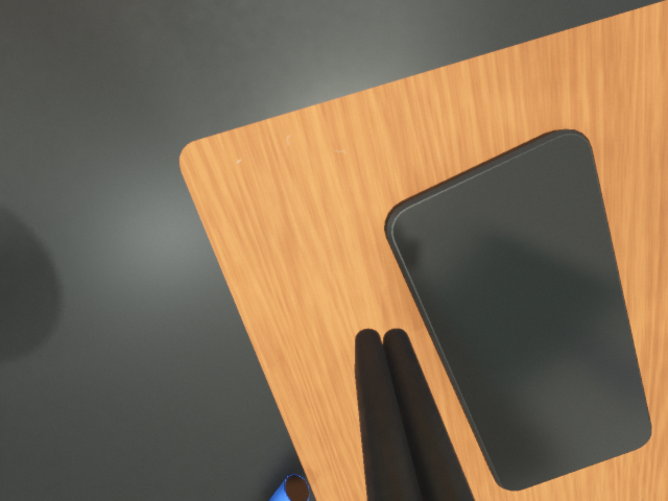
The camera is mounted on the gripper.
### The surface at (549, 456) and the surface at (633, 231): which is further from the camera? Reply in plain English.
That would be the surface at (549, 456).

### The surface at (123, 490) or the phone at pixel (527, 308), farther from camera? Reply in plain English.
The surface at (123, 490) is farther.

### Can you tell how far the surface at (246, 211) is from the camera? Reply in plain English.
Looks like 116 millimeters.

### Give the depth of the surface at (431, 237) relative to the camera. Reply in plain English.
I'd say 112 millimeters.

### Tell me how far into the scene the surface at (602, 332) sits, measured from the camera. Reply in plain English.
Depth: 126 millimeters.

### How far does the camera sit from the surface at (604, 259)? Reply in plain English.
The depth is 117 millimeters.

